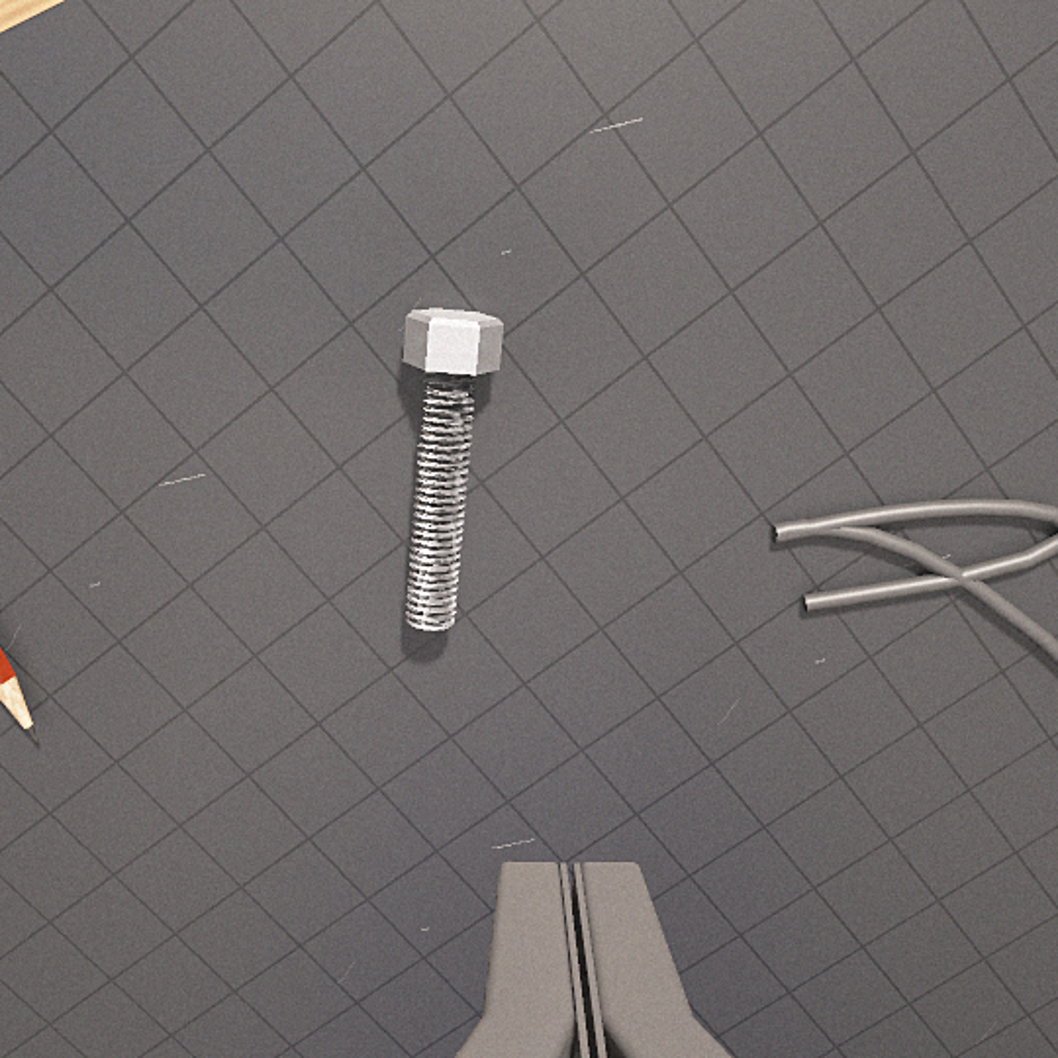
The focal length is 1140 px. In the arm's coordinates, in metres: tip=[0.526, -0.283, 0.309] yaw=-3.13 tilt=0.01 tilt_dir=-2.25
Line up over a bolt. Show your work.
Bolt: pixel (443, 449)
Where the gripper would land: (505, 429)
Error right in the picture ≈ -0.019 m
Error up in the picture ≈ -0.002 m
Picture right, in the arm's axes = (cos(yaw), sin(yaw)) = (cos(-3.13), sin(-3.13)) = (-1.000, -0.012)
Picture up, in the arm's axes = (-sin(yaw), cos(yaw)) = (0.012, -1.000)
Move = error right · picture right + error up · picture up = -0.019 · (-1.000, -0.012) + (-0.002) · (0.012, -1.000) = (0.019, 0.002) m
New position = tip + move = (0.526, -0.283) + (0.019, 0.002) = (0.545, -0.281) m
Distance to move = √(0.019² + 0.002²) = 0.019 m
Already lined up (within 0.02 m)? 0.019 < 0.02, so yes
